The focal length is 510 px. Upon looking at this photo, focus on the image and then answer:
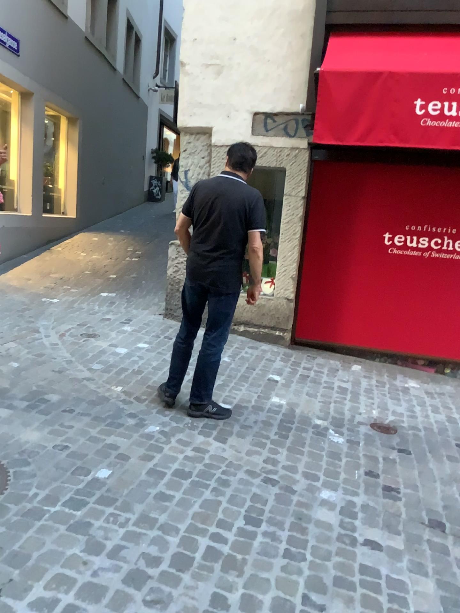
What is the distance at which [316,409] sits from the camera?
3.62m

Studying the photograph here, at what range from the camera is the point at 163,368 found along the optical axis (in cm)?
400

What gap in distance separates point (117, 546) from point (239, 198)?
1.87 meters

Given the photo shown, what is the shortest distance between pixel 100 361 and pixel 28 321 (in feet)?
3.98

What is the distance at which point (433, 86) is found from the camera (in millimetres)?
3842

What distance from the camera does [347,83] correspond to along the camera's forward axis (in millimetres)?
3959

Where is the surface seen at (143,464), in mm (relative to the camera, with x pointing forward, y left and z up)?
(2531, 425, -821)

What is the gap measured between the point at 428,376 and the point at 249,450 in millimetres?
2642

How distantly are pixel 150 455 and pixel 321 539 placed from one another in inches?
37.5

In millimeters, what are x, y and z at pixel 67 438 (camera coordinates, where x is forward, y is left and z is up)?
(2678, 853, -729)

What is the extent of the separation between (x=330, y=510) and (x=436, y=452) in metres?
1.14

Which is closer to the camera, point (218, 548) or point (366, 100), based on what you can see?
point (218, 548)

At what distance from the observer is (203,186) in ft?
9.77

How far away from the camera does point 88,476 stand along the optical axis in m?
2.34

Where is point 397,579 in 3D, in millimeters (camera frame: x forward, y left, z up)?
(1970, -653, -1084)

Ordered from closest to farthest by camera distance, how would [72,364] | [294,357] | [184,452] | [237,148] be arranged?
[184,452] < [237,148] < [72,364] < [294,357]

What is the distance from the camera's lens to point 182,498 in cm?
229

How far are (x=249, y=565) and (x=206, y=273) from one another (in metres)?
1.65

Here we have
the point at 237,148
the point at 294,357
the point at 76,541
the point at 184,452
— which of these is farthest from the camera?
the point at 294,357

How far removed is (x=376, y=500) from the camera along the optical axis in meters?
2.54

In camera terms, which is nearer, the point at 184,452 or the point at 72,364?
the point at 184,452

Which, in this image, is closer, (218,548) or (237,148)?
(218,548)

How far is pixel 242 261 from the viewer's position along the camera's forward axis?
3027 mm
